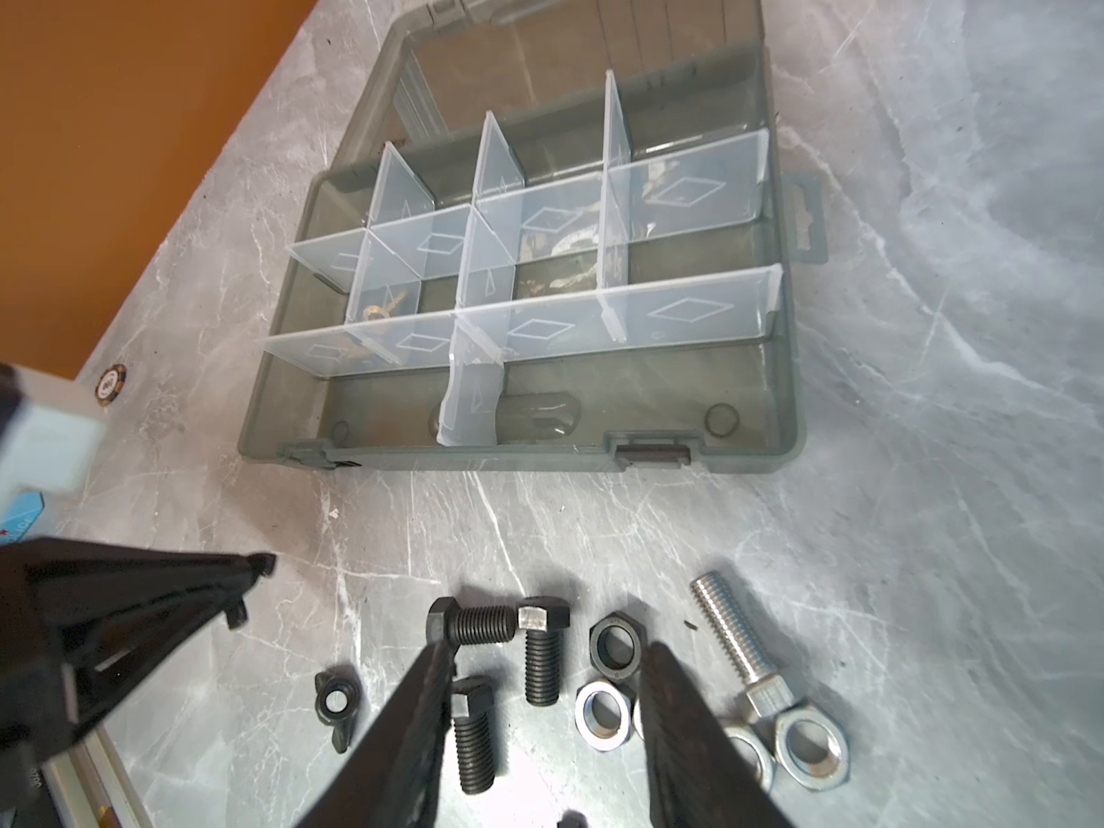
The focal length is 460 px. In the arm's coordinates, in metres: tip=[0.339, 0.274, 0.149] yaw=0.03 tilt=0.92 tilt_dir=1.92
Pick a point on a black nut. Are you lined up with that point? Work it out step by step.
Black nut: at (615, 671)
Spot straight below the gripper: (649, 631)
Gap right in the picture ≈ -0.013 m
Gap up in the picture ≈ -0.014 m
Picture right, in the arm's axes = (cos(yaw), sin(yaw)) = (cos(0.03), sin(0.03)) = (1.000, 0.030)
Picture up, in the arm's axes = (-sin(yaw), cos(yaw)) = (-0.030, 1.000)
Move = gap right × picture right + gap up × picture up = -0.013 × (1.000, 0.030) + (-0.014) × (-0.030, 1.000) = (-0.013, -0.014) m
New position = tip + move = (0.339, 0.274) + (-0.013, -0.014) = (0.326, 0.260) m
Length of the move = √((-0.013)² + (-0.014)²) = 0.019 m
Lined up (within 0.02 m)? 0.019 < 0.02, so yes
